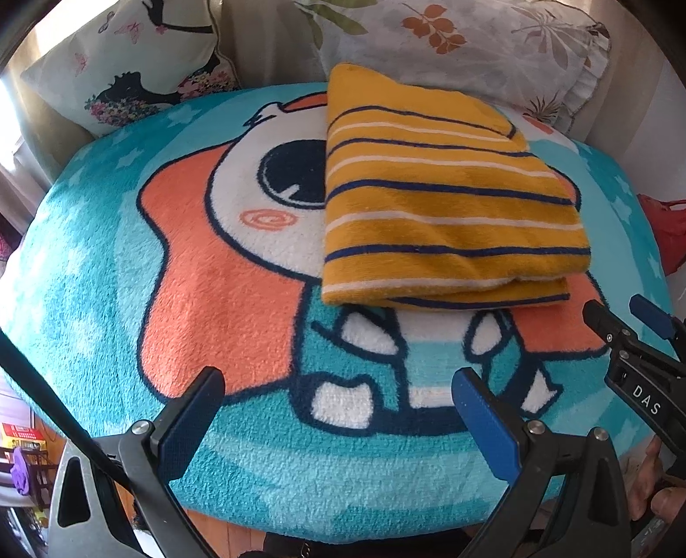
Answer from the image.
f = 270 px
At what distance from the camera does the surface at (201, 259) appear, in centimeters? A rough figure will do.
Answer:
Depth: 19 cm.
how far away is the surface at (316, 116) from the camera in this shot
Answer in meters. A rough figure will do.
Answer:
About 0.27 m.
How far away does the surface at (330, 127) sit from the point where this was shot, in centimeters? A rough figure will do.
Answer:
Its depth is about 20 cm.
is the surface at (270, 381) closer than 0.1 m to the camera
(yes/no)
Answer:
no
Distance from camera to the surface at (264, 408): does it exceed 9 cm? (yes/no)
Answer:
yes
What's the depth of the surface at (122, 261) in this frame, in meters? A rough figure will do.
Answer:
About 0.20 m.
